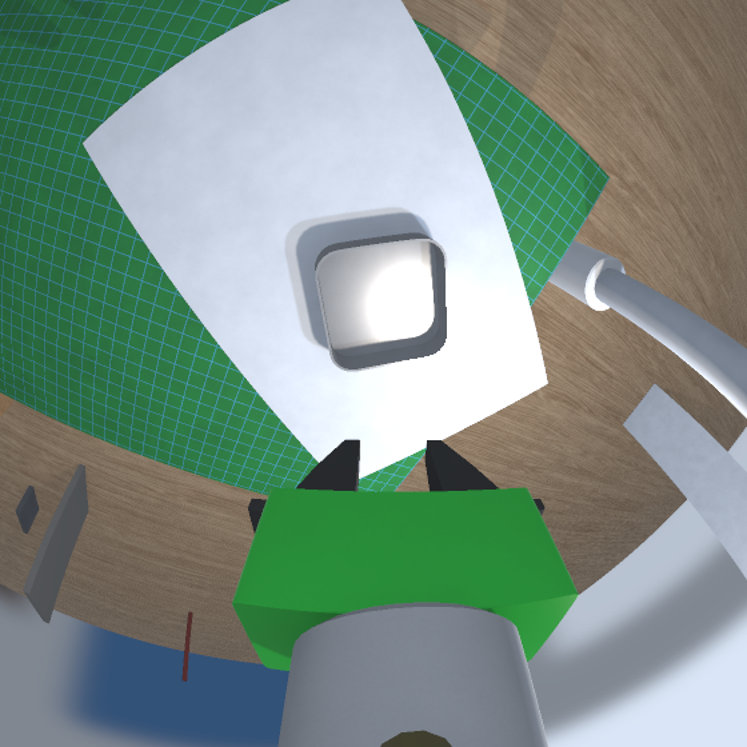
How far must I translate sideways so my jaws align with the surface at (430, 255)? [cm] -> It's 6.0 cm right.
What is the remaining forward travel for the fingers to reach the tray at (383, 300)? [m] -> 0.318 m or so.
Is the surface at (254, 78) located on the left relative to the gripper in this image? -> yes
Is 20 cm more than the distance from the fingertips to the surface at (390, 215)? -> no
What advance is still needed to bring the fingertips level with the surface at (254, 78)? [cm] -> That'd be 25.3 cm.
